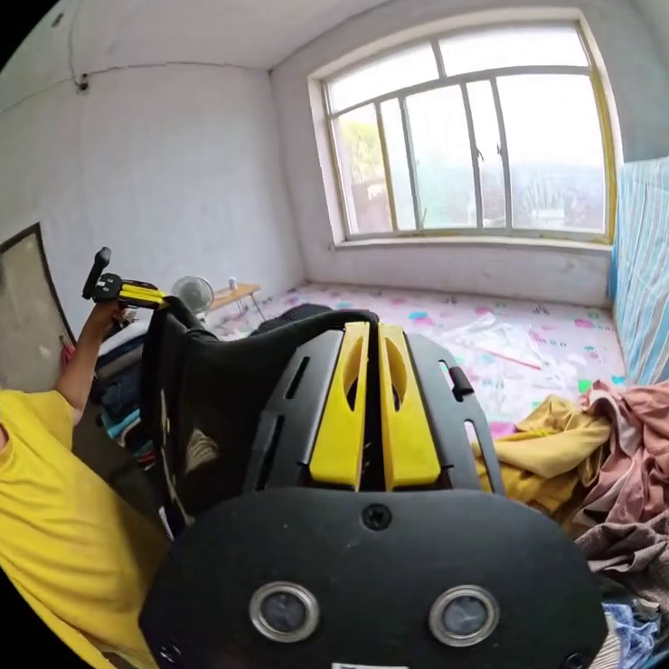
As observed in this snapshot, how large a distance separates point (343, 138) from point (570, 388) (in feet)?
9.13

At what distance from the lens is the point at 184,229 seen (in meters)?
2.04

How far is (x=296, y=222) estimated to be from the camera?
2768 mm

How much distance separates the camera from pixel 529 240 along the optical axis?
1.45 metres

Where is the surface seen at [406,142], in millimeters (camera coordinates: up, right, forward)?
(1664, 572, 1731)

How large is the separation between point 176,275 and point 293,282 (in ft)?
4.41

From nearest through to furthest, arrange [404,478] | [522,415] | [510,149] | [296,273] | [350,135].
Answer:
[404,478] → [522,415] → [510,149] → [350,135] → [296,273]

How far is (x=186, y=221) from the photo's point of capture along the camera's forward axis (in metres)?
2.03

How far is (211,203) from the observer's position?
2118 mm

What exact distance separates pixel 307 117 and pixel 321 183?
738mm

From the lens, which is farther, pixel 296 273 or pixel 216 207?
pixel 296 273

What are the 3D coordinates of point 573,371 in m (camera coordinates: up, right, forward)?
(-0.214, 1.239, 0.927)

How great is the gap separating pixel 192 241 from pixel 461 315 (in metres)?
2.45

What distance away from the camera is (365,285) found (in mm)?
2564

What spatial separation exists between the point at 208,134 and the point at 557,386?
3.31 metres

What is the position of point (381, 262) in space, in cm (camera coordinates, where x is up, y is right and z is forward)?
(69.0, 44.7, 231.5)

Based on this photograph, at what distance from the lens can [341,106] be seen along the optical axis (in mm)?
1878

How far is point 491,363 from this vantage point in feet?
3.87

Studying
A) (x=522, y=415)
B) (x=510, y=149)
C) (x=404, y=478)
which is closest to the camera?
(x=404, y=478)

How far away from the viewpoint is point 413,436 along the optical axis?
6.6cm

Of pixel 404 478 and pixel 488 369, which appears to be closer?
pixel 404 478

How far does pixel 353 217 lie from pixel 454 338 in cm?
173.1

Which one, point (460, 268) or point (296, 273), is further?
point (296, 273)
